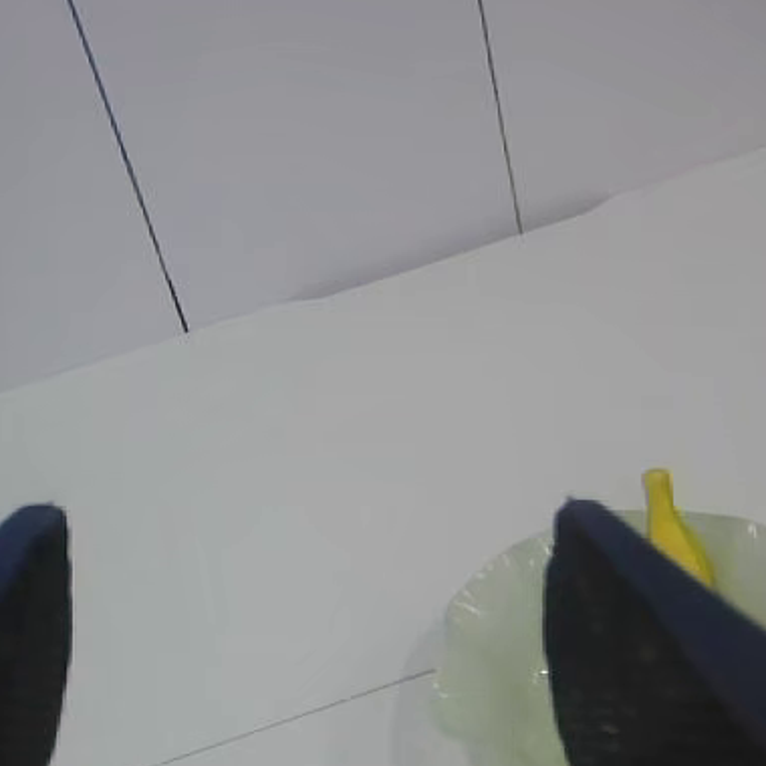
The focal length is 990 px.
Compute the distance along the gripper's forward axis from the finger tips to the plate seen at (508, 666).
320 mm from the fingertips.
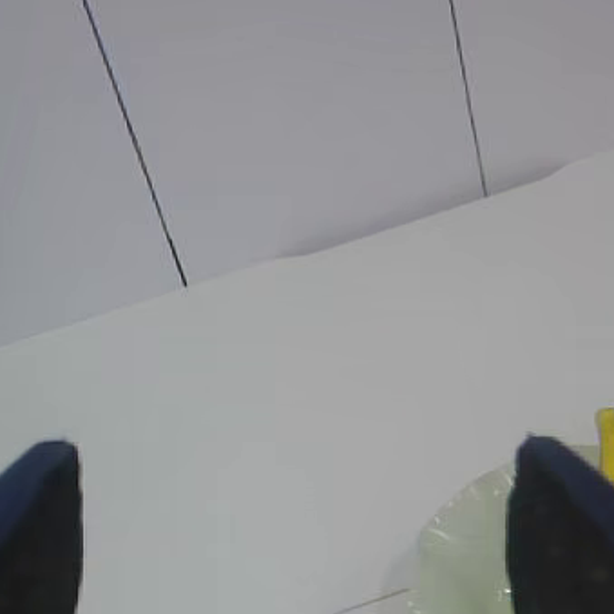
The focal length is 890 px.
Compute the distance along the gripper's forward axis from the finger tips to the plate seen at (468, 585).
318 mm from the fingertips.
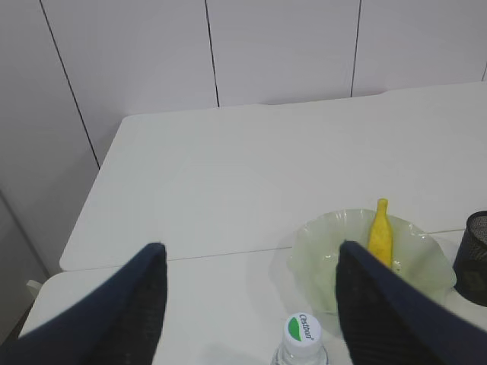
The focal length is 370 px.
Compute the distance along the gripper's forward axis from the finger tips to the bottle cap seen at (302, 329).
138 mm from the fingertips.
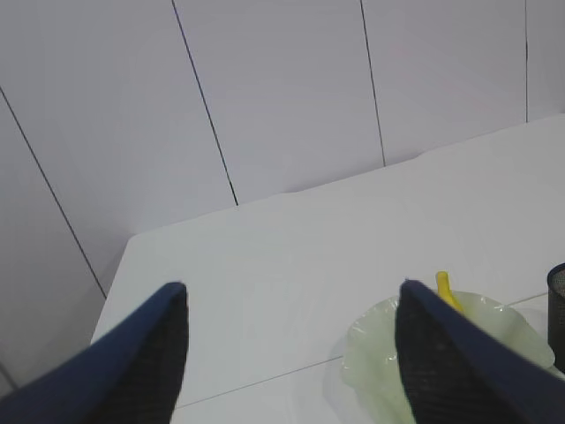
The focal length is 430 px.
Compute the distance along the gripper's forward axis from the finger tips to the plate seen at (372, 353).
319 mm from the fingertips.
